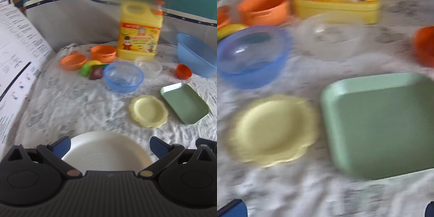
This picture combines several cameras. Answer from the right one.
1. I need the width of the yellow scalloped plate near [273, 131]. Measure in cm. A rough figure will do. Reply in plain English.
In reality, the yellow scalloped plate near [273, 131] is 11 centimeters wide.
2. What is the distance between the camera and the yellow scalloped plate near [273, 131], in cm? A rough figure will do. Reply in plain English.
The yellow scalloped plate near [273, 131] sits 29 centimeters from the camera.
